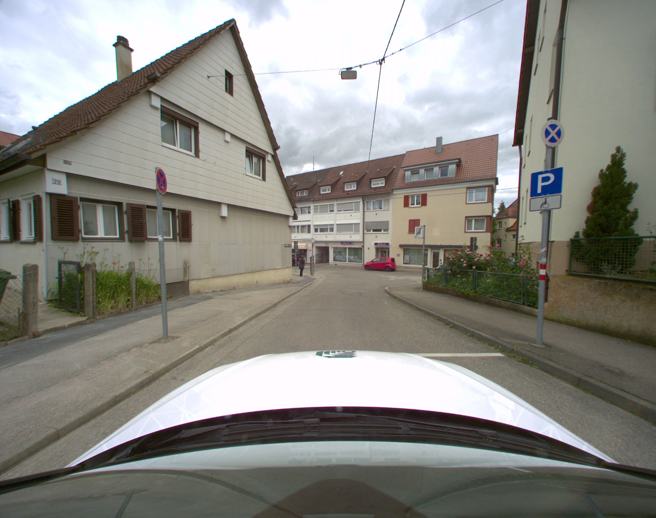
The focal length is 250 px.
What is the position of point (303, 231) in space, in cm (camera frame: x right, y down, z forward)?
(-444, -401, 3764)

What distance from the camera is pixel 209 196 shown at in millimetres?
8882

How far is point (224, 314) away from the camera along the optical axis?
241 inches

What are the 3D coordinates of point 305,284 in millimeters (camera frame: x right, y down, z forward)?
(-1598, 1545, 14488)

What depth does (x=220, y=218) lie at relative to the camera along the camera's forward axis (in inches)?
381

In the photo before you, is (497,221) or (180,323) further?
(497,221)

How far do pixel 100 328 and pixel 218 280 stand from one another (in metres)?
4.88

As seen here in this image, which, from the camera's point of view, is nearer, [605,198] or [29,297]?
[29,297]

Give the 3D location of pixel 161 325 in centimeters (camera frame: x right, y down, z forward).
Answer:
(-355, 138, 509)

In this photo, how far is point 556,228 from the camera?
5392 mm

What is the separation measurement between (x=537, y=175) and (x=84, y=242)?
9.92 m

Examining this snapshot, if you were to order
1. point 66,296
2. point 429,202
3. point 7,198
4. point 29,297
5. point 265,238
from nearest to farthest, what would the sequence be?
point 29,297
point 66,296
point 7,198
point 265,238
point 429,202

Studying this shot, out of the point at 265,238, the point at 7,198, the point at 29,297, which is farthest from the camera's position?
the point at 265,238

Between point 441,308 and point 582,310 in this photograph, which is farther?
point 441,308

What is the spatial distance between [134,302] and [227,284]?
389 centimetres

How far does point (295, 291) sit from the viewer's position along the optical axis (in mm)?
11293

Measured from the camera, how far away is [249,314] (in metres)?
6.36

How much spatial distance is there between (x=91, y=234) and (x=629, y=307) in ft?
38.8

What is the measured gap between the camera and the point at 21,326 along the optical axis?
402cm

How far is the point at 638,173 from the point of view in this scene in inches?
186

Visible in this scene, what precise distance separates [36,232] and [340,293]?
9.90 m

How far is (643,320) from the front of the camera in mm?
3924

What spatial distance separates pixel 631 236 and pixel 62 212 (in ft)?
38.1
